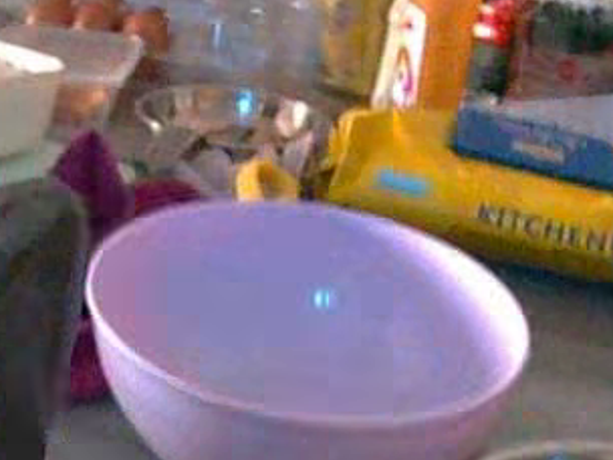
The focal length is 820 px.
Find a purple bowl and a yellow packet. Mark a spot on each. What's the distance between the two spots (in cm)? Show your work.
Purple bowl: pixel (315, 358), depth ≈ 29.0 cm
Yellow packet: pixel (392, 164), depth ≈ 42.5 cm
Gap across the image ≈ 8.5 cm
Depth gap = 42.5 − 29.0 = 13.5 cm
Total distance = √(gap across the image² + depth gap²) = √(8.5² + 13.5²) = 16.0 cm
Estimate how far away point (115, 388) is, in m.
0.236
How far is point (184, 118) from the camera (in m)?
0.574
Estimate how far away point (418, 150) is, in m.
0.431
